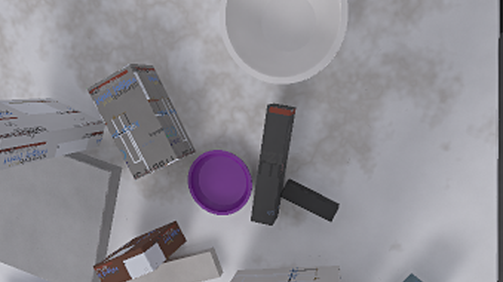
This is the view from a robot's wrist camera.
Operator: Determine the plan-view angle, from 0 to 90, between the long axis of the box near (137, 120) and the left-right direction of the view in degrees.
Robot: 64 deg
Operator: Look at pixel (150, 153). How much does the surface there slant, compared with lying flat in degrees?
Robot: 0 deg
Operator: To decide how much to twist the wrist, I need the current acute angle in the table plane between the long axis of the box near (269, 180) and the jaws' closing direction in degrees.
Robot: 80 deg
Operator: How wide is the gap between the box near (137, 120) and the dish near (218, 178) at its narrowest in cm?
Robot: 0.6 cm
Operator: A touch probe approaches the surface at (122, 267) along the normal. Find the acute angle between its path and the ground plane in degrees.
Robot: 90 deg
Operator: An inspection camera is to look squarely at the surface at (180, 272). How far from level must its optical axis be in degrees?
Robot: 90 deg
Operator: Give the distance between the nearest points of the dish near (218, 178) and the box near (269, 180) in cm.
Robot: 0.7 cm
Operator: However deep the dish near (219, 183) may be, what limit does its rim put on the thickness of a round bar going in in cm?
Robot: 5.7 cm
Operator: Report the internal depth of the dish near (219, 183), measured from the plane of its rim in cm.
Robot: 0.8 cm
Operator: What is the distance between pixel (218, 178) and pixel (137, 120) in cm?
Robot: 9.0 cm
